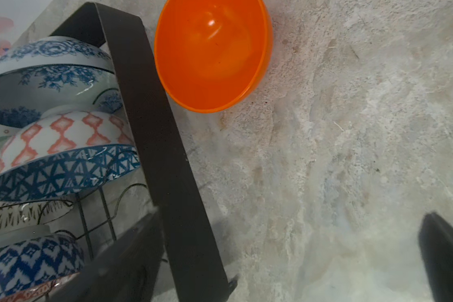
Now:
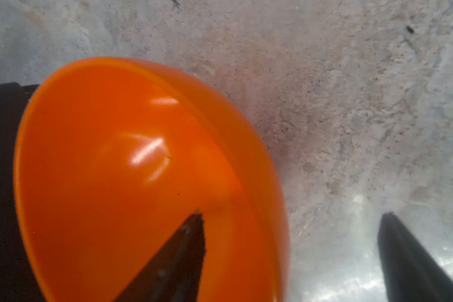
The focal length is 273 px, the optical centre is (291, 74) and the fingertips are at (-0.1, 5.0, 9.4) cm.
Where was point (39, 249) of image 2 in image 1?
[161, 67]
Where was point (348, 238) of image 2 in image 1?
[302, 73]
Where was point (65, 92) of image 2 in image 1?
out of view
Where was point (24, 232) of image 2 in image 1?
[156, 59]
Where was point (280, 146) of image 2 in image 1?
[272, 33]
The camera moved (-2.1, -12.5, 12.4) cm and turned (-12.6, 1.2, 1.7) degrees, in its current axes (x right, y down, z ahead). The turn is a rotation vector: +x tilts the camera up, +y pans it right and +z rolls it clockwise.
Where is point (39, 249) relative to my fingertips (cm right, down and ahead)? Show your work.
Same point in image 1: (161, 67)
Lens distortion: small
Without the rotation = (161, 67) rotated by (12.6, -1.2, -1.7) degrees = (149, 9)
Shift in y = 9 - 249 = -240 px
Pixels from centre = 9 - 74 = -65 px
Depth = (focal length × move down - pixels from centre × move ahead) / shift = (273 × (-12.5) - (-65) × 12.4) / (-240) = (-3412.5 - (-806)) / (-240) = -2606.5 / (-240) = 10.9 cm
Right of the camera ≈ -10.1 cm
Down from the camera ≈ 6.7 cm
From the fingertips = (right, down, depth) - fingertips = (-10.1, 6.7, 10.9) - (-0.1, 5.0, 9.4) = (-10.0, 1.7, 1.5) cm
Between the fingers? no
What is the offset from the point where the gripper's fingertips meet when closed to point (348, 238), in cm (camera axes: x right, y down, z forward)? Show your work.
Same point in image 1: (302, 73)
Lens distortion: small
Without the rotation = (302, 73) rotated by (12.6, -1.2, -1.7) degrees = (296, 12)
Shift in y = 12 - 238 = -226 px
Pixels from centre = 12 - 74 = -62 px
Depth = (focal length × move down - pixels from centre × move ahead) / shift = (273 × (-12.5) - (-62) × 12.4) / (-226) = (-3412.5 - (-768.8)) / (-226) = -2643.7 / (-226) = 11.7 cm
Right of the camera ≈ 2.5 cm
Down from the camera ≈ 6.6 cm
From the fingertips = (right, down, depth) - fingertips = (2.5, 6.6, 11.7) - (-0.1, 5.0, 9.4) = (2.6, 1.6, 2.3) cm
Between the fingers? no
